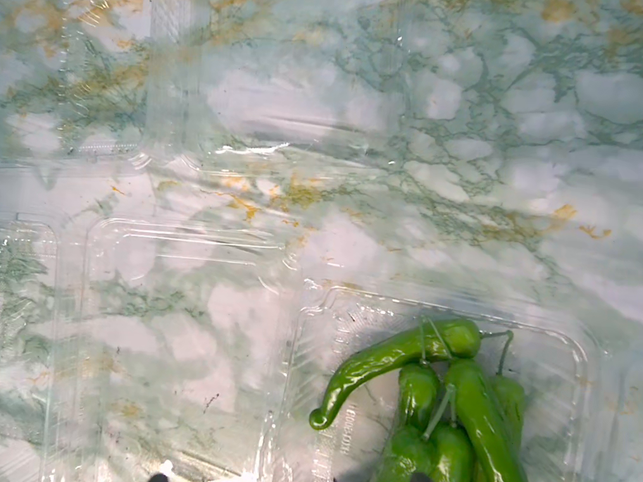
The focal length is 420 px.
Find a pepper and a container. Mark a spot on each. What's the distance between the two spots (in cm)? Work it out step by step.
Pepper: at (424, 341), depth ≈ 21.8 cm
Container: at (361, 310), depth ≈ 24.4 cm
Gap across the image ≈ 3.0 cm
Depth gap = 24.4 - 21.8 = 2.6 cm
Distance = sqrt(gap across the image^2 + depth gap^2) = sqrt(3.0^2 + 2.6^2) = 4.0 cm
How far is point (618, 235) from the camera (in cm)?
21.5
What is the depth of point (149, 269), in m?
0.280
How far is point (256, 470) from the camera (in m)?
0.254
